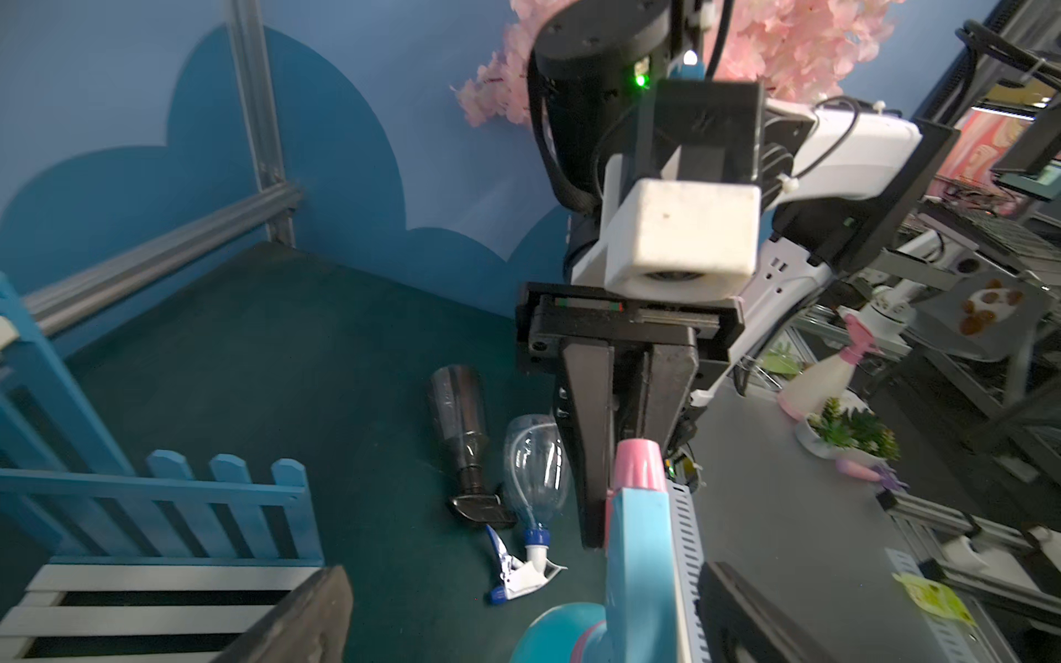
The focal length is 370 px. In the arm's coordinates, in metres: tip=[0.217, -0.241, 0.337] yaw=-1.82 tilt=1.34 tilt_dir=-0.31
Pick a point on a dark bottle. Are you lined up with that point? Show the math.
Dark bottle: at (459, 412)
Where the gripper would land if lowered straight down: below the image
Offset right in the image ≈ -0.017 m
Offset up in the image ≈ 0.255 m
Image right, in the arm's axes = (cos(yaw), sin(yaw)) = (cos(-1.82), sin(-1.82)) = (-0.247, -0.969)
Image up, in the arm's axes = (-sin(yaw), cos(yaw)) = (0.969, -0.247)
Move = offset right × image right + offset up × image up = -0.017 × (-0.247, -0.969) + 0.255 × (0.969, -0.247) = (0.251, -0.047) m
Target = tip + move = (0.217, -0.241) + (0.251, -0.047) = (0.468, -0.288) m
Distance to move = √(0.251² + (-0.047)²) = 0.255 m
Lined up (within 0.02 m)? 0.255 ≥ 0.02, so no
